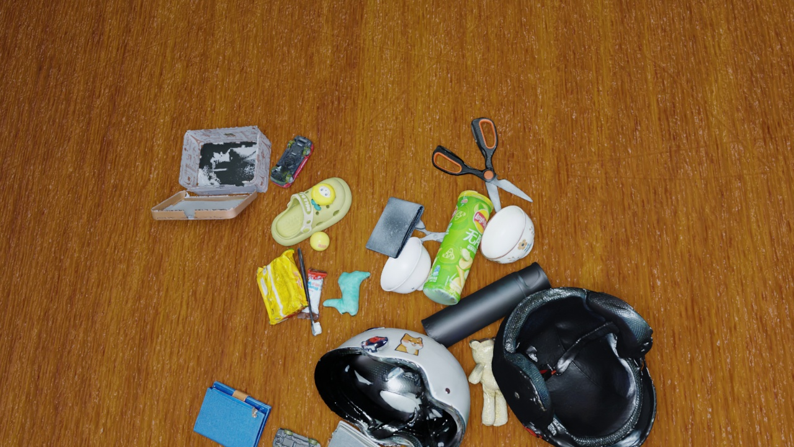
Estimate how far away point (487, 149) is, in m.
1.153
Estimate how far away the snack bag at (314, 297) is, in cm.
114.6
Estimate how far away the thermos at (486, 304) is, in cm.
105.6
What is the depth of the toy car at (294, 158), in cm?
122.4
